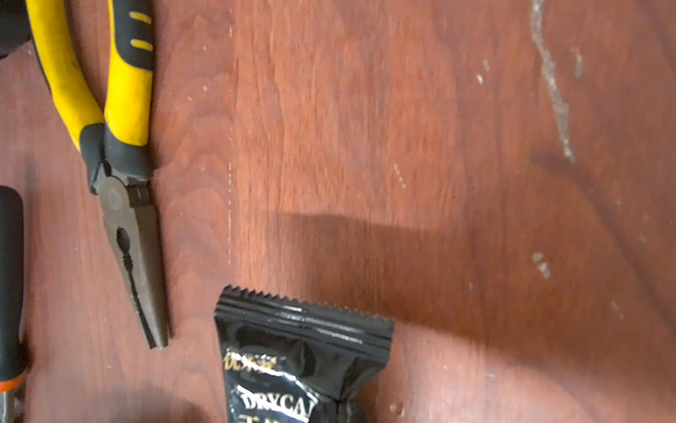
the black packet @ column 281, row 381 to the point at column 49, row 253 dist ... 17 cm.
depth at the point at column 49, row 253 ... 20 cm.
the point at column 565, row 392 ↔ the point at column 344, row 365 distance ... 6 cm.
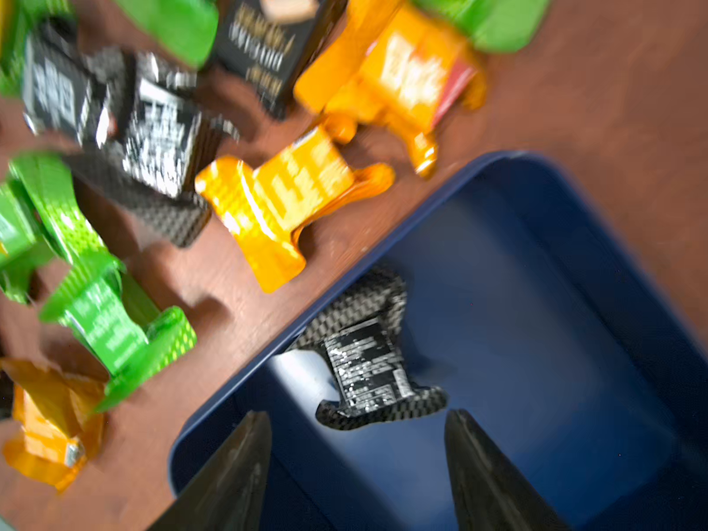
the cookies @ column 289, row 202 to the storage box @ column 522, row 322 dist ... 13 cm.
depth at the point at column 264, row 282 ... 16 cm.
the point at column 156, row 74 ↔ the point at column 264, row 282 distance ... 11 cm.
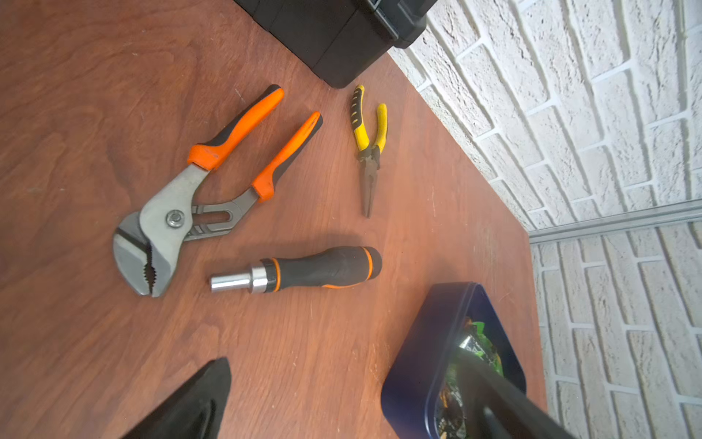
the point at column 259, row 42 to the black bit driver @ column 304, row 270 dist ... 22 cm.
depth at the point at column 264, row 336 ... 19 cm.
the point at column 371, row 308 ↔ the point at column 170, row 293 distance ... 19 cm.
